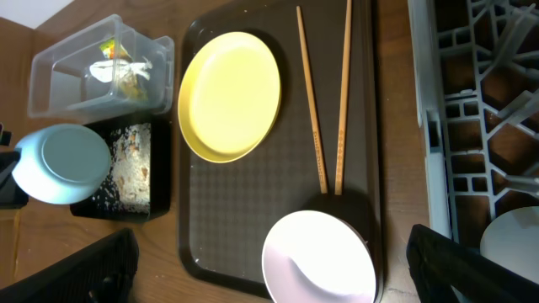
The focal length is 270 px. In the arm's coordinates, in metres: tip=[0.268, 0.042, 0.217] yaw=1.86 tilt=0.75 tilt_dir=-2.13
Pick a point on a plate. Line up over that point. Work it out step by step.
Plate: pixel (229, 99)
Going straight down, the gripper lands at: (380, 203)
Gap right in the image ≈ -0.201 m
Gap up in the image ≈ 0.139 m
Image right, in the arm's axes = (cos(yaw), sin(yaw)) = (cos(1.86), sin(1.86)) = (-0.285, 0.958)
Image up, in the arm's axes = (-sin(yaw), cos(yaw)) = (-0.958, -0.285)
Move = gap right · image right + gap up · image up = -0.201 · (-0.285, 0.958) + 0.139 · (-0.958, -0.285) = (-0.076, -0.232) m
Target = tip + move = (0.268, 0.042) + (-0.076, -0.232) = (0.192, -0.190) m
Distance to move = √((-0.076)² + (-0.232)²) = 0.244 m
Already lined up (within 0.02 m)? 0.244 ≥ 0.02, so no
